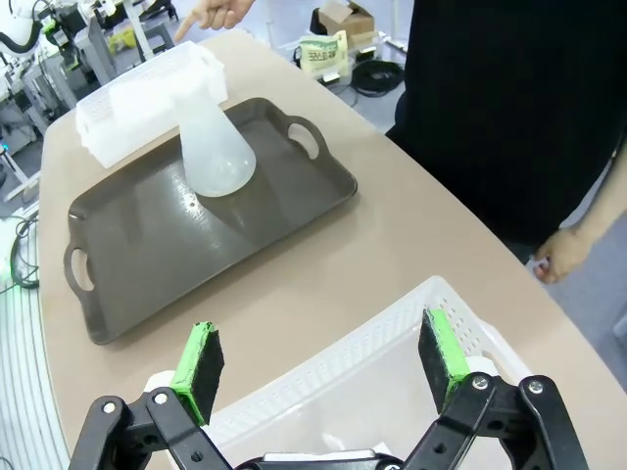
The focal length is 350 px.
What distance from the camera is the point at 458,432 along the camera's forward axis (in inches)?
2.71

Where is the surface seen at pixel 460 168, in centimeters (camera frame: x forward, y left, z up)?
(48.7, -21.5, 10.8)

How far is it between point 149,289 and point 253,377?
17.9 centimetres

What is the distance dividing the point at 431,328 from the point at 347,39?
222.1 centimetres

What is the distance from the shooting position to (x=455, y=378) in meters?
0.092

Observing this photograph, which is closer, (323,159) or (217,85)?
(323,159)

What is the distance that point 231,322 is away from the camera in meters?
0.383

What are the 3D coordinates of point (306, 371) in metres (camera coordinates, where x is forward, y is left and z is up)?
(0.283, 0.007, -0.108)

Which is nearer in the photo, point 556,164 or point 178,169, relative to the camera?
point 556,164

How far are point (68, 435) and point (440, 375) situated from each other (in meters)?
0.448

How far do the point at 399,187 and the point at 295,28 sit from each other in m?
2.762

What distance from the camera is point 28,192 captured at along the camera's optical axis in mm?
1984

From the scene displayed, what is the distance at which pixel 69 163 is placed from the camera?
602 millimetres

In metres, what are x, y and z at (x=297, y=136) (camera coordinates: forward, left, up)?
(0.528, 0.027, 0.162)

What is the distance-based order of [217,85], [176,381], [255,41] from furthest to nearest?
[255,41] > [217,85] > [176,381]

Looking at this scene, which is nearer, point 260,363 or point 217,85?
point 260,363

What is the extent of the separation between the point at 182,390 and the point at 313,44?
6.528 ft

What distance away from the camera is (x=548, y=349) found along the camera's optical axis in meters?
0.318

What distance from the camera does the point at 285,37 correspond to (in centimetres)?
251.1

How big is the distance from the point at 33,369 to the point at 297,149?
65.9 centimetres

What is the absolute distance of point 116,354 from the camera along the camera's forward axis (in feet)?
1.220

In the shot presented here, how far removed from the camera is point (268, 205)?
461 millimetres

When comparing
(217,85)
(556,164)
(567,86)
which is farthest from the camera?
(217,85)
